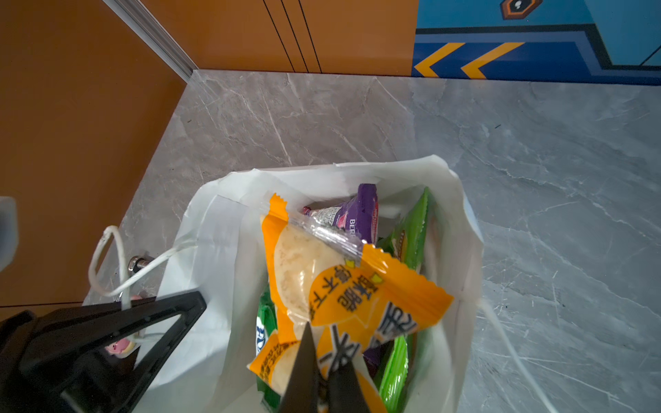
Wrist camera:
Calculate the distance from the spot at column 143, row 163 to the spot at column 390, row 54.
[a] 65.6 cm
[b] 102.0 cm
[a] 65.6 cm

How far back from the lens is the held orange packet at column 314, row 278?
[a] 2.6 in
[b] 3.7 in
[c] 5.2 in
[b] 3.7 in

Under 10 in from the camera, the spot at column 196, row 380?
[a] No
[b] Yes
[b] Yes

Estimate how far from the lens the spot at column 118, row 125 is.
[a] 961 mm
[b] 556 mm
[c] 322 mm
[b] 556 mm

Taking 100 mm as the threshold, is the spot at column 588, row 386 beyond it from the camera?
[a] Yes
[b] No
[a] Yes

